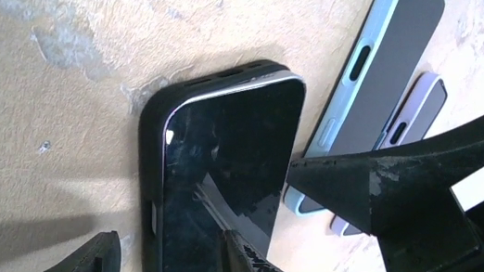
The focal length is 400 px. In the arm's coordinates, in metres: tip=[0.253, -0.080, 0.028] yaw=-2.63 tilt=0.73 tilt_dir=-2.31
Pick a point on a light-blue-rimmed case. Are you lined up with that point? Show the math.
Light-blue-rimmed case: pixel (385, 2)
Spot straight below the gripper: (144, 216)
Gap right in the picture: about 0.152 m
Gap up in the picture: about 0.060 m
Picture right, in the arm's axes = (cos(yaw), sin(yaw)) = (cos(-2.63), sin(-2.63)) = (-0.872, -0.490)
Picture up, in the arm's axes = (-sin(yaw), cos(yaw)) = (0.490, -0.872)
Move = gap right * picture right + gap up * picture up = 0.152 * (-0.872, -0.490) + 0.060 * (0.490, -0.872) = (-0.103, -0.127) m
Goal = tip + move = (0.253, -0.080) + (-0.103, -0.127) = (0.150, -0.207) m
Distance to move = sqrt((-0.103)^2 + (-0.127)^2) = 0.164 m
Lined up (within 0.02 m)? 0.164 >= 0.02, so no
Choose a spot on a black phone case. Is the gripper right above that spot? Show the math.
Black phone case: pixel (169, 97)
Spot straight below the gripper: (144, 216)
Gap right in the picture: about 0.013 m
Gap up in the picture: about 0.048 m
Picture right, in the arm's axes = (cos(yaw), sin(yaw)) = (cos(-2.63), sin(-2.63)) = (-0.872, -0.490)
Picture up, in the arm's axes = (-sin(yaw), cos(yaw)) = (0.490, -0.872)
Move = gap right * picture right + gap up * picture up = 0.013 * (-0.872, -0.490) + 0.048 * (0.490, -0.872) = (0.012, -0.048) m
Goal = tip + move = (0.253, -0.080) + (0.012, -0.048) = (0.265, -0.128) m
Distance to move = sqrt(0.012^2 + (-0.048)^2) = 0.049 m
Lined up (within 0.02 m)? 0.049 >= 0.02, so no
